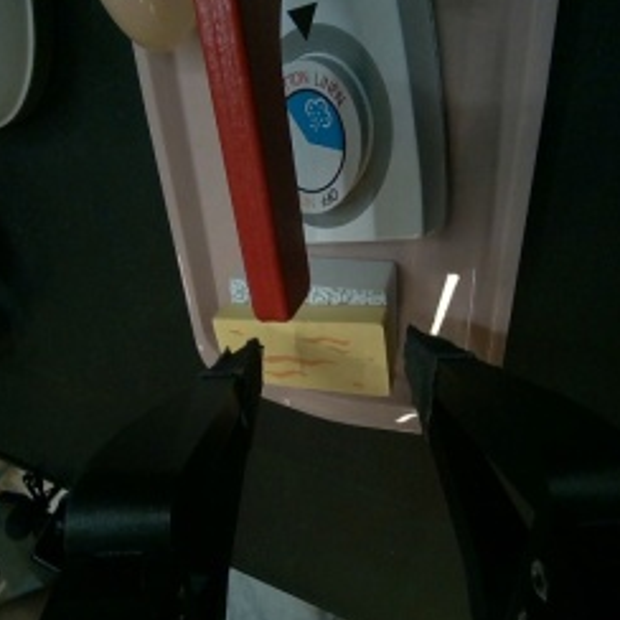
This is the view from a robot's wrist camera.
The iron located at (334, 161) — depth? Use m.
0.118
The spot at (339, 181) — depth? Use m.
0.120
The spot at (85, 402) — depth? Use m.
0.303
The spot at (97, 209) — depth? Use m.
0.221
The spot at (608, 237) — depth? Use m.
0.135
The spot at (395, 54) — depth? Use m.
0.111
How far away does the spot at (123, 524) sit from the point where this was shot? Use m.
0.071
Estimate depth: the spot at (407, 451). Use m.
0.206
